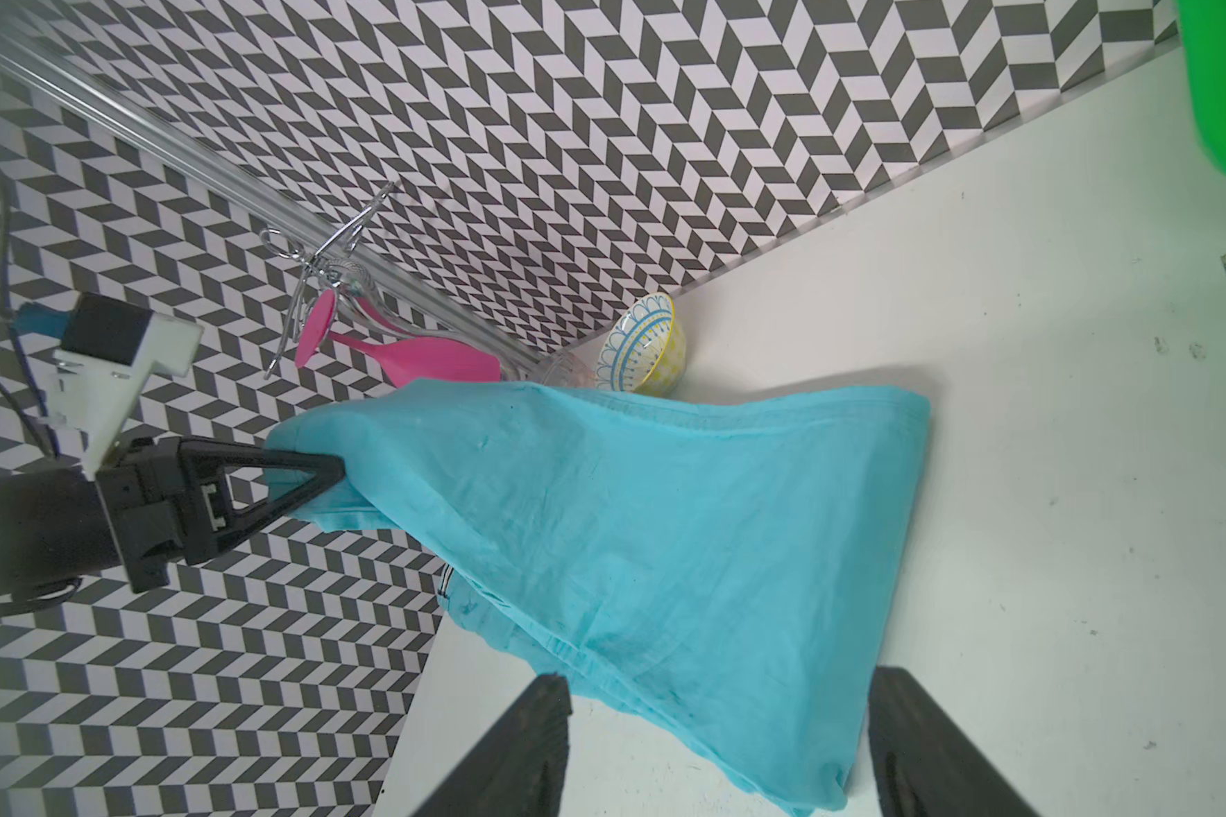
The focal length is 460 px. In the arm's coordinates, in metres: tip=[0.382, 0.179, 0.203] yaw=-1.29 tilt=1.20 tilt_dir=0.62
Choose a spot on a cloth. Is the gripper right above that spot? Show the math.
Cloth: at (684, 542)
Where the gripper would land: (964, 735)
Error right in the image ≈ -0.143 m
Error up in the image ≈ 0.113 m
Image right, in the arm's axes = (cos(yaw), sin(yaw)) = (cos(-1.29), sin(-1.29)) = (0.277, -0.961)
Image up, in the arm's axes = (-sin(yaw), cos(yaw)) = (0.961, 0.277)
Move = error right × image right + error up × image up = -0.143 × (0.277, -0.961) + 0.113 × (0.961, 0.277) = (0.069, 0.169) m
Goal = tip + move = (0.382, 0.179) + (0.069, 0.169) = (0.451, 0.348) m
Length of the move = √(0.069² + 0.169²) = 0.183 m
Lined up (within 0.02 m)? 0.183 ≥ 0.02, so no
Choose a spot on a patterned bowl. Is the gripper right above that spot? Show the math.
Patterned bowl: at (647, 331)
Where the gripper would land: (964, 735)
Error right in the image ≈ -0.196 m
Error up in the image ≈ 0.349 m
Image right, in the arm's axes = (cos(yaw), sin(yaw)) = (cos(-1.29), sin(-1.29)) = (0.277, -0.961)
Image up, in the arm's axes = (-sin(yaw), cos(yaw)) = (0.961, 0.277)
Move = error right × image right + error up × image up = -0.196 × (0.277, -0.961) + 0.349 × (0.961, 0.277) = (0.281, 0.285) m
Goal = tip + move = (0.382, 0.179) + (0.281, 0.285) = (0.663, 0.464) m
Length of the move = √(0.281² + 0.285²) = 0.400 m
Lined up (within 0.02 m)? 0.400 ≥ 0.02, so no
